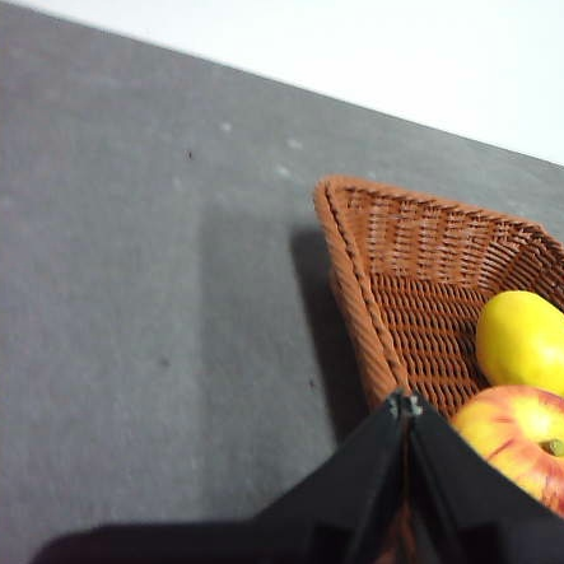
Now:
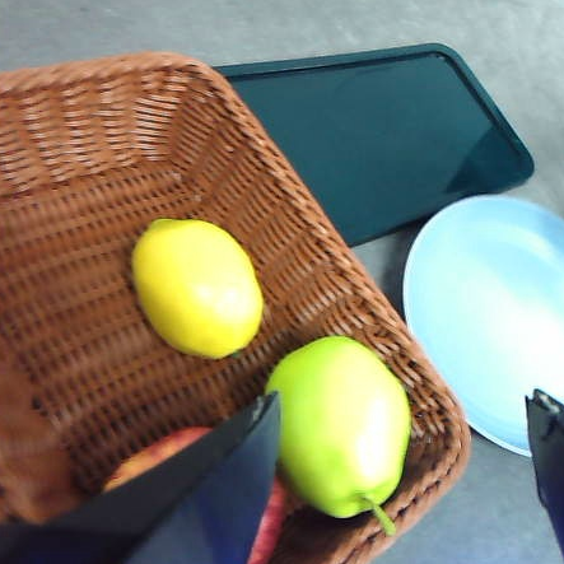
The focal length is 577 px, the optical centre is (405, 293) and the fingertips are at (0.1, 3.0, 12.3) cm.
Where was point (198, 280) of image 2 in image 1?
[536, 327]
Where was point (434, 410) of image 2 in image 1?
out of view
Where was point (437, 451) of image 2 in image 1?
out of view
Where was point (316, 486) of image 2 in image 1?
out of view
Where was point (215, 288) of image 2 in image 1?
[549, 339]
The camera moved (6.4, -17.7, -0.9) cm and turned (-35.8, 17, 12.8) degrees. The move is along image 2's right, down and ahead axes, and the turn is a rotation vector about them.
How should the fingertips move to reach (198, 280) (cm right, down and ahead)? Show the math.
Match in image 1: (536, 327)
Lens distortion: small
Without the rotation = (536, 327) rotated by (35.8, -17, -12.8) degrees = (324, -85)
Shift in y = -85 − 280 = -365 px
Pixels from centre = -85 − 293 = -378 px
Depth = (focal length × move down − pixels from centre × move ahead) ÷ shift = (577 × (-17.7) − (-378) × (-0.9)) ÷ (-365) = (-10212.9 − 340.2) ÷ (-365) = -10553.1 ÷ (-365) = 28.9 cm
Right of the camera = (x − centre x) × depth ÷ focal length = (198 − 405) × 28.9 ÷ 577 = -10.4 cm
Down from the camera = (y − centre y) × depth ÷ focal length = (280 − 293) × 28.9 ÷ 577 = -0.7 cm
From the fingertips = (right, down, depth) − fingertips = (-10.4, -0.7, 28.9) − (0.1, 3.0, 12.3) = (-10.5, -3.7, 16.6) cm
If I closed now, would that point be between the fingertips? no
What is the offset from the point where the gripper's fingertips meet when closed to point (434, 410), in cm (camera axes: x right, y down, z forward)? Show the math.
Match in image 1: out of view, so can't triangulate
Estimated depth ≈ 31.2 cm
Right of the camera = (x − centre x) × depth ÷ focal length = (434 − 405) × 31.2 ÷ 577 = 1.6 cm
Down from the camera = (y − centre y) × depth ÷ focal length = (410 − 293) × 31.2 ÷ 577 = 6.3 cm
From the fingertips = (right, down, depth) − fingertips = (1.6, 6.3, 31.2) − (0.1, 3.0, 12.3) = (1.5, 3.3, 18.9) cm
If I closed now, would that point be between the fingertips? no
